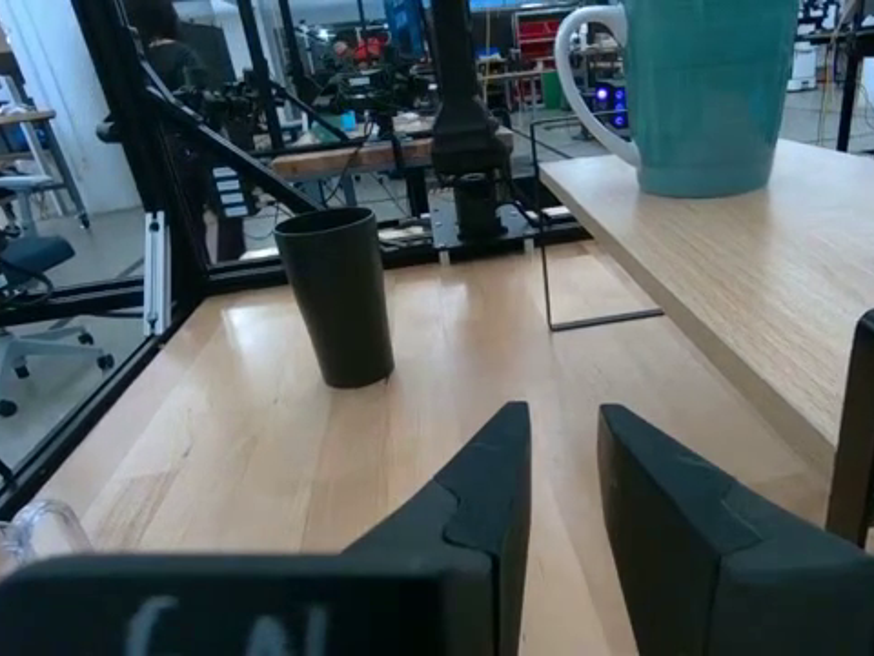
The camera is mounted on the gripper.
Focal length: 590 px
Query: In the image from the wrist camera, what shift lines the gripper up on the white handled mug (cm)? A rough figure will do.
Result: 8 right, 6 up
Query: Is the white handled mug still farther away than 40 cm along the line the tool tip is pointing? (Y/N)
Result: N
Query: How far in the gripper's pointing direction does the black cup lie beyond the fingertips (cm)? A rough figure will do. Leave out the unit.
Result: 33
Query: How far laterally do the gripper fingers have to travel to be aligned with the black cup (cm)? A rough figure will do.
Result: 15 left
